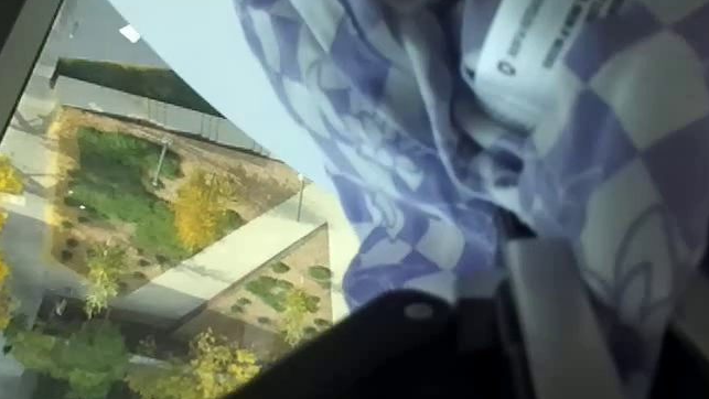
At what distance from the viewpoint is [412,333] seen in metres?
0.11

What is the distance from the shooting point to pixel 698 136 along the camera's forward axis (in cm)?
11.1

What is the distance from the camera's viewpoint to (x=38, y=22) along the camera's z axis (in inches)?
46.55

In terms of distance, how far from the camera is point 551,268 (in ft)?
0.39

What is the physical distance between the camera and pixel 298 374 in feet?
0.34

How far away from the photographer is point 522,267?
118 mm

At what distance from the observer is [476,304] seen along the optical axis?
0.13m

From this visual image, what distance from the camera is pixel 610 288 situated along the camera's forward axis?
112mm

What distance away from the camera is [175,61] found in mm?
444
